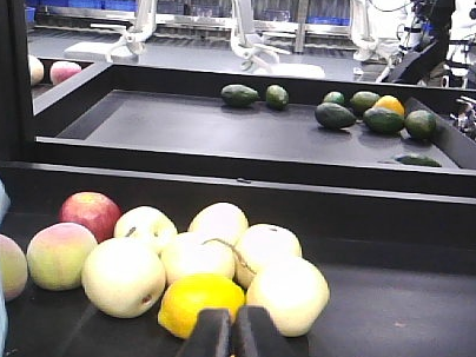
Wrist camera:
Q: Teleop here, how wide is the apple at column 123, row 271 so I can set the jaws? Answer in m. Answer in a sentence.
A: The physical width of the apple at column 123, row 271 comes out to 0.08 meters.
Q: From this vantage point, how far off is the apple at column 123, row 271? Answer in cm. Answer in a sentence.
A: The apple at column 123, row 271 sits 59 centimeters from the camera.
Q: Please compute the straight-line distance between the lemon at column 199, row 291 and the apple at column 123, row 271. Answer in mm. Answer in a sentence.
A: distance from the lemon at column 199, row 291 to the apple at column 123, row 271 is roughly 82 millimeters
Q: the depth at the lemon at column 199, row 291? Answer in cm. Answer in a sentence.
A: The depth of the lemon at column 199, row 291 is 58 centimeters.
